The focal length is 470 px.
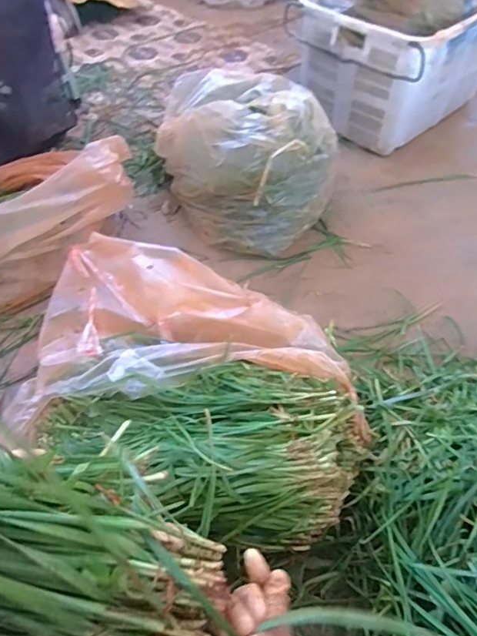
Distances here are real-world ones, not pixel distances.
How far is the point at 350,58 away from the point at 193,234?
648 mm

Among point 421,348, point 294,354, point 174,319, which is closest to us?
point 294,354

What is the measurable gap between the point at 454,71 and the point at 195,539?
152.0cm

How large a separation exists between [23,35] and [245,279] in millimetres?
864

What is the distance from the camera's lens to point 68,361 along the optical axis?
898mm

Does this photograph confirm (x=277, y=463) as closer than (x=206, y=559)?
No

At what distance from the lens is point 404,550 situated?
70.5cm

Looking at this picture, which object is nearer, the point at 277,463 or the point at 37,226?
the point at 277,463

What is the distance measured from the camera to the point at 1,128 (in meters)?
1.301

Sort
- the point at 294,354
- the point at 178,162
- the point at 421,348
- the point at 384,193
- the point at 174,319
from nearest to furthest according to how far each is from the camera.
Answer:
the point at 294,354, the point at 174,319, the point at 421,348, the point at 178,162, the point at 384,193

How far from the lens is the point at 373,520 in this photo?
29.80 inches

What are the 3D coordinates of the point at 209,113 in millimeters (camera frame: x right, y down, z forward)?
(-71, -487, 1186)

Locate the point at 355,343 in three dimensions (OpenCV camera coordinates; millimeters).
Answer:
(260, 59, 1066)

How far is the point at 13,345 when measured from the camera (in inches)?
41.15

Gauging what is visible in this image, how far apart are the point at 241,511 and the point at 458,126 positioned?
1444mm

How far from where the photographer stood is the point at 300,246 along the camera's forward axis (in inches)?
49.05

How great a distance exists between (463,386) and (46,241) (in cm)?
99.2

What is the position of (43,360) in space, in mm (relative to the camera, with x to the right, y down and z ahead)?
(-382, 85, 901)

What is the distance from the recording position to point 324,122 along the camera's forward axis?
3.699ft

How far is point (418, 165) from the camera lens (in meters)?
1.460

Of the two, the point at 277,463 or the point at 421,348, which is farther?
the point at 421,348

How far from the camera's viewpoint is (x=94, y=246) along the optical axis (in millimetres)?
1087

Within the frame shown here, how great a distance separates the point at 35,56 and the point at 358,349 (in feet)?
3.904
